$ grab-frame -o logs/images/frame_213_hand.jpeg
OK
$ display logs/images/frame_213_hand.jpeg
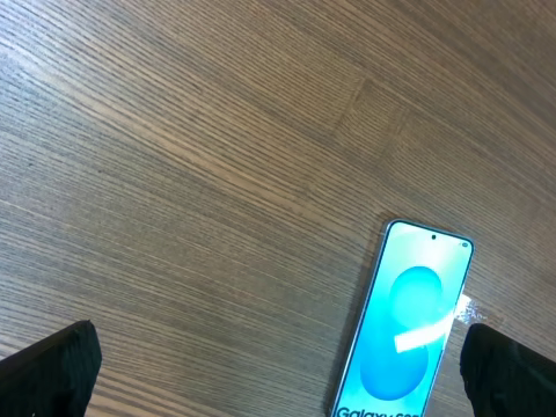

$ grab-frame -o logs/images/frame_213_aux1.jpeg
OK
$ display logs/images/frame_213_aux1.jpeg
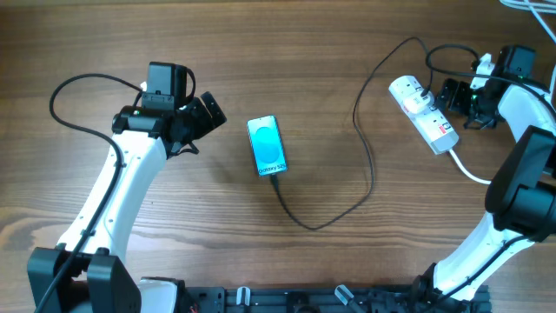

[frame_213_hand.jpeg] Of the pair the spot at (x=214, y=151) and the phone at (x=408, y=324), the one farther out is the phone at (x=408, y=324).
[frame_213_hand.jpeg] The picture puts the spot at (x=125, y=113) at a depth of 19.9 centimetres.
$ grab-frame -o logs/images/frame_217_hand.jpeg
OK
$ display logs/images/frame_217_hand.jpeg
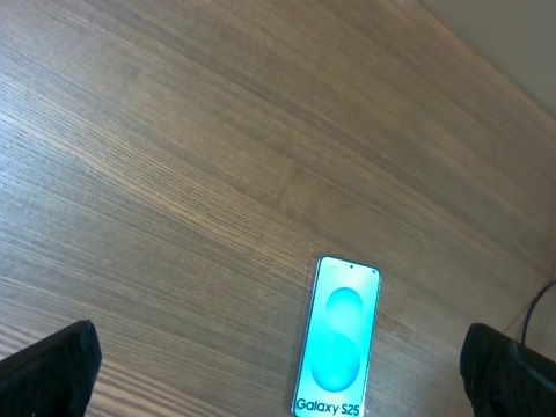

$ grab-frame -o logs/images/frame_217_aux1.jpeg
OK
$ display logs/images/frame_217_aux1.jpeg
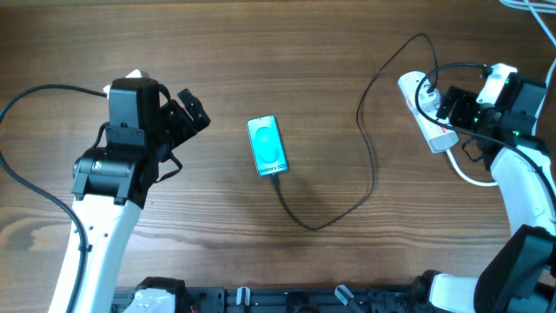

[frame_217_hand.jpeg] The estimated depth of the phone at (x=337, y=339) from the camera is 34.8 centimetres.
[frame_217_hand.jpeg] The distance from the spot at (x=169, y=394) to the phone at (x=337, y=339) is 15.2 centimetres.
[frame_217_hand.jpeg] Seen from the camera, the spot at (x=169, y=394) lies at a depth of 29.7 centimetres.
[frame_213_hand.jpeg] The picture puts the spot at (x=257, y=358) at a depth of 23.3 centimetres.
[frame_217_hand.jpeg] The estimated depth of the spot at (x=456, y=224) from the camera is 43.4 centimetres.
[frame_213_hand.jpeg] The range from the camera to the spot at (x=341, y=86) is 22.8 centimetres.
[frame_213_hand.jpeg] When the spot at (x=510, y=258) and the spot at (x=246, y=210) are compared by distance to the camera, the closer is the spot at (x=246, y=210).
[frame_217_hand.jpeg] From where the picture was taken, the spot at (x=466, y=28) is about 47.5 centimetres away.
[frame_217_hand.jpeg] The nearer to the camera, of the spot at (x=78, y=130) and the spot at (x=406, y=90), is the spot at (x=78, y=130).
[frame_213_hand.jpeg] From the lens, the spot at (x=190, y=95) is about 20.6 centimetres away.
